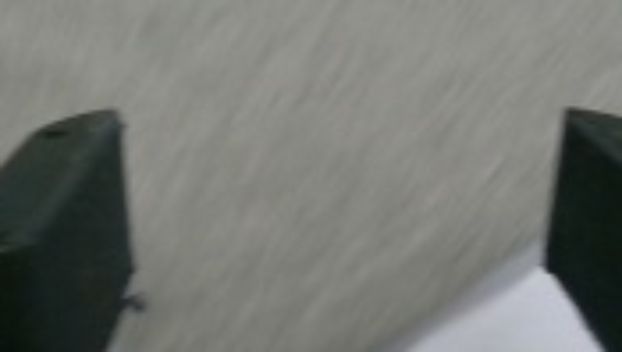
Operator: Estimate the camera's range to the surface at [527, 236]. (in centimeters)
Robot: 15.8 cm.
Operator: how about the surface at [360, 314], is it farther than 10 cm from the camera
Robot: Yep.
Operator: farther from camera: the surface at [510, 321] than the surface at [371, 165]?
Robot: Nope.
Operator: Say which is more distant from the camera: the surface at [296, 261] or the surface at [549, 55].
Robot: The surface at [549, 55].
